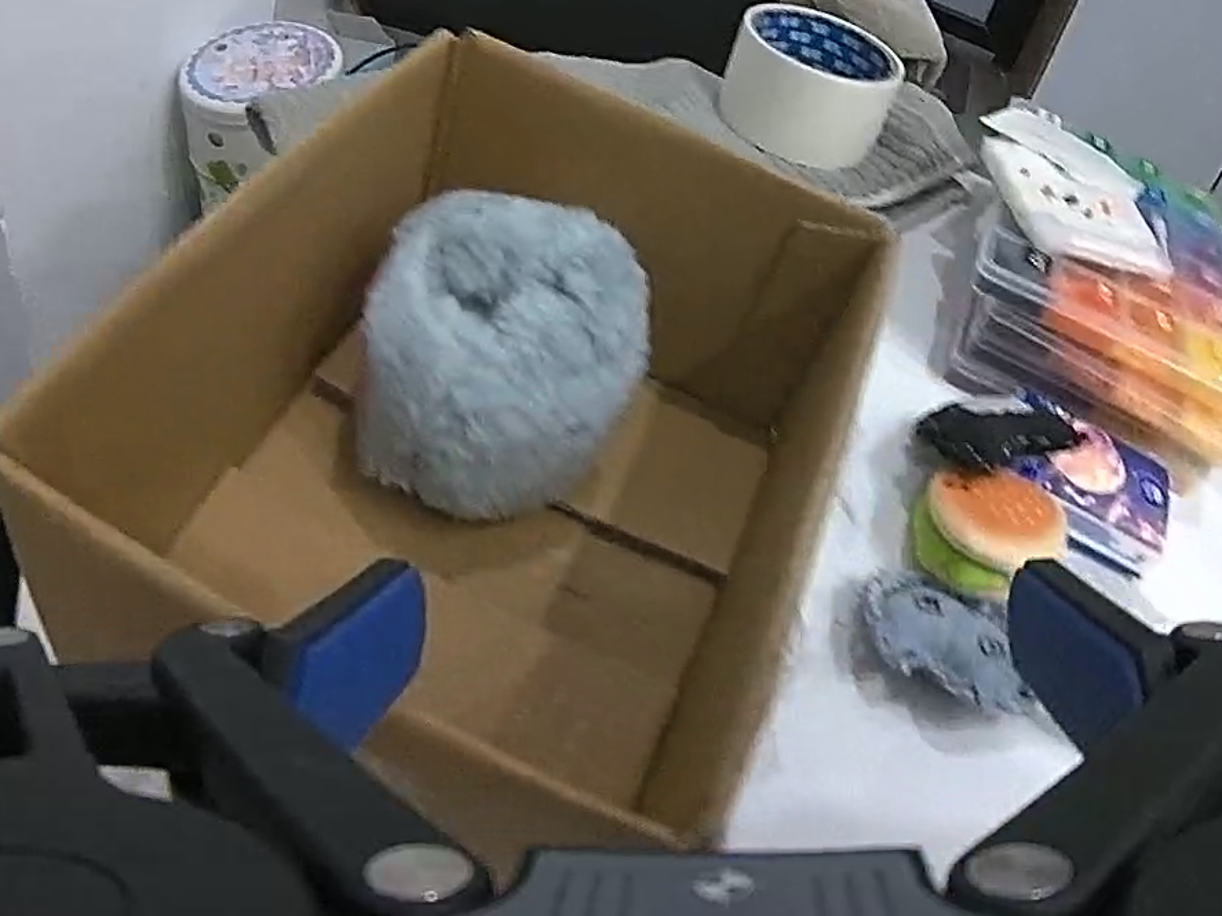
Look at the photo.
Question: Would a right-to-left scan of this photo reach the soft burger toy before the fluffy grey-blue plush?
1. yes
2. no
Answer: 1. yes

Question: When painting this scene from back to front, would the tape roll be painted after the soft burger toy?
1. no
2. yes
Answer: 1. no

Question: Would the camera flash's light be weaker by the time it reached the fluffy grey-blue plush than at the tape roll?
1. no
2. yes
Answer: 1. no

Question: Of left or right, which half of the picture lacks the tape roll?
1. right
2. left
Answer: 2. left

Question: If the image is cropped to the columns between its right edge and the tape roll's center, is the fluffy grey-blue plush's center inside the crop?
1. yes
2. no
Answer: 2. no

Question: Suppose the image is rotated 180 degrees. Which of the soft burger toy or the fluffy grey-blue plush would end up nearer the top edge?
1. the fluffy grey-blue plush
2. the soft burger toy
Answer: 2. the soft burger toy

